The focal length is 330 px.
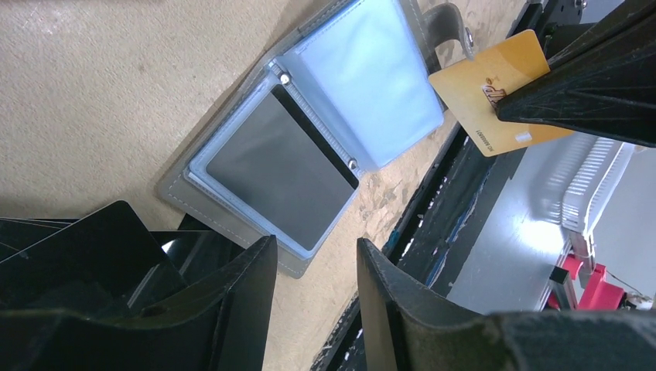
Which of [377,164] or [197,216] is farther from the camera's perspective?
[377,164]

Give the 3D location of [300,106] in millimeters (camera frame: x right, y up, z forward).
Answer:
(-16, 41, 167)

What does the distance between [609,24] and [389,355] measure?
0.587 ft

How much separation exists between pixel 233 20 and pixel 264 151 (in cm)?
6.0

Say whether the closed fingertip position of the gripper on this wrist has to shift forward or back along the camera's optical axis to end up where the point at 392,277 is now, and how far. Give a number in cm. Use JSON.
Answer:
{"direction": "back", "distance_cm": 5.3}

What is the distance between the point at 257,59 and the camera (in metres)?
0.160

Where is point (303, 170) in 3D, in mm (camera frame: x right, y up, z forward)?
(-16, 10, 180)

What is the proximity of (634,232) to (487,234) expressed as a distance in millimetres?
2277

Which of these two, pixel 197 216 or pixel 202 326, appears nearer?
pixel 202 326

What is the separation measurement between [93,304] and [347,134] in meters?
0.140

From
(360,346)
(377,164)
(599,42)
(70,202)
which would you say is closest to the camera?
(70,202)

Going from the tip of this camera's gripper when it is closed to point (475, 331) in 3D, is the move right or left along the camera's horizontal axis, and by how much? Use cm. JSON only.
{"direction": "right", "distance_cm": 2.4}

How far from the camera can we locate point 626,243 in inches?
77.24

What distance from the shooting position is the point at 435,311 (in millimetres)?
68

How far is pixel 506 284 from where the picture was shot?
48.6cm

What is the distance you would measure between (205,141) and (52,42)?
0.058 metres

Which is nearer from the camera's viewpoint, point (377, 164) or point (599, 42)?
point (599, 42)

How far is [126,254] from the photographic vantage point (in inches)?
5.13

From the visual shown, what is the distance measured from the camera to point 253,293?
0.100 m

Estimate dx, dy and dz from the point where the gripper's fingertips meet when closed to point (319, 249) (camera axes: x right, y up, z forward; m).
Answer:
(0.000, -0.014, 0.059)

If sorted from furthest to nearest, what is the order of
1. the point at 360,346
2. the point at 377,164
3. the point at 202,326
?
the point at 360,346
the point at 377,164
the point at 202,326

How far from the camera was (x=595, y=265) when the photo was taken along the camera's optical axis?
2.684ft

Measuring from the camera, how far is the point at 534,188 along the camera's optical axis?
0.462 m

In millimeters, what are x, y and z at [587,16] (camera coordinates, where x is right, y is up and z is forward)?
(333, 225, 430)

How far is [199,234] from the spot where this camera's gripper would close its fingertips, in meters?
0.057

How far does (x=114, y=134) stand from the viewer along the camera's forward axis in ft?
0.422
